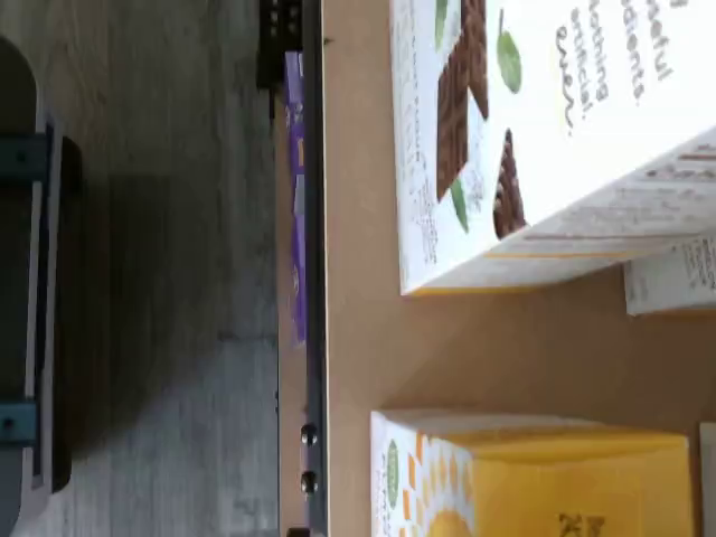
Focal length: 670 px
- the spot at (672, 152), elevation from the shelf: 177 millimetres
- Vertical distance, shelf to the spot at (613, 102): 168 millimetres
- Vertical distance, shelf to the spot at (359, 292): 0 millimetres
